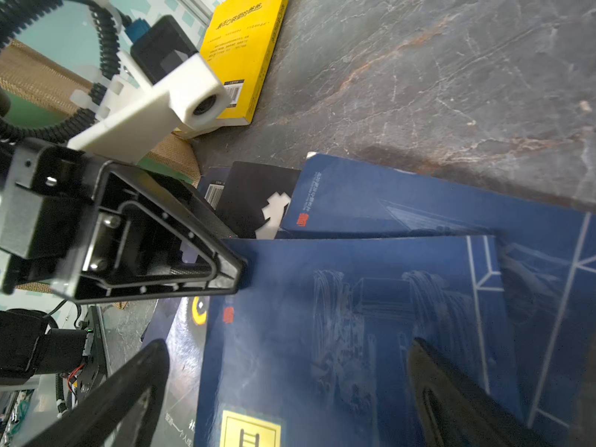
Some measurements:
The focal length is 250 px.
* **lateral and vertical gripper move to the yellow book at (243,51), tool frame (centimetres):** 6.4 to the left and 12.3 up
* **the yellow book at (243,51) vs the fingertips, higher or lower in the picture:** higher
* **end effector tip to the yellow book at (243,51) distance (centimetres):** 35.9
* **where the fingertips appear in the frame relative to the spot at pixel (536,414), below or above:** above
